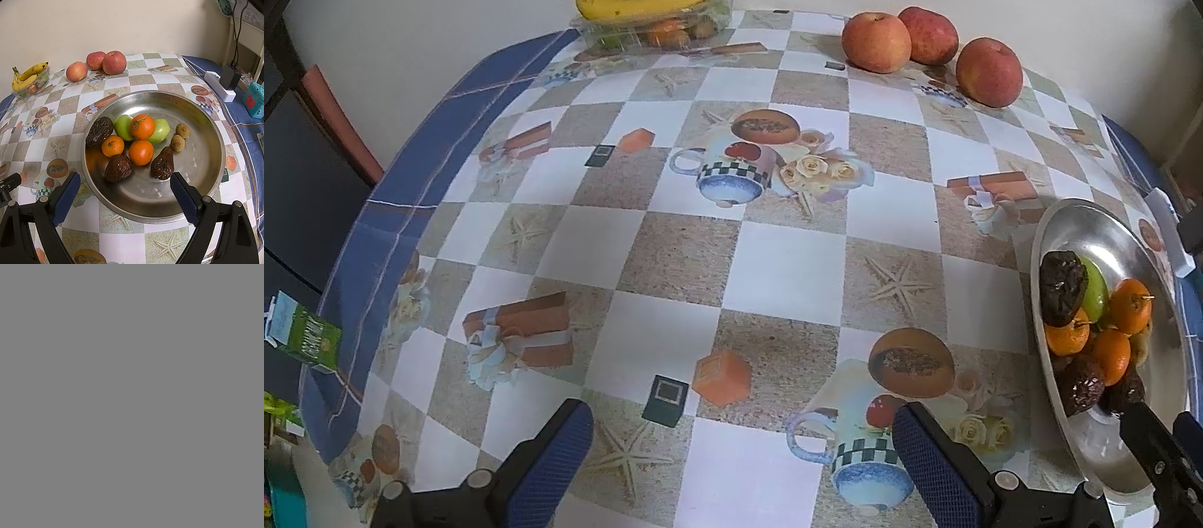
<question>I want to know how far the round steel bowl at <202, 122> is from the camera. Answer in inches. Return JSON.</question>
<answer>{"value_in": 8.3}</answer>
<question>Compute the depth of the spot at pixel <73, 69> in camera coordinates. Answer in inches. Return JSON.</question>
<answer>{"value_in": 12.8}</answer>
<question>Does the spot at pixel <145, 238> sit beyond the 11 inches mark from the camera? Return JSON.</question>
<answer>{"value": false}</answer>
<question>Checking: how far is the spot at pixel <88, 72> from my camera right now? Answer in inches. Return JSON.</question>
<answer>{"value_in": 15.8}</answer>
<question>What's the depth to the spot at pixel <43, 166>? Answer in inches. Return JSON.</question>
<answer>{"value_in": 7.9}</answer>
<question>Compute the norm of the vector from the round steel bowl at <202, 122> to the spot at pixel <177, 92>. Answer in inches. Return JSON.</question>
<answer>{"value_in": 4.1}</answer>
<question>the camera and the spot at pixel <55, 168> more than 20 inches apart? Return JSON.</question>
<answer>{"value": false}</answer>
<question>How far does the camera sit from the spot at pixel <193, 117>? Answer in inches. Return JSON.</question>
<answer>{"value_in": 8.9}</answer>
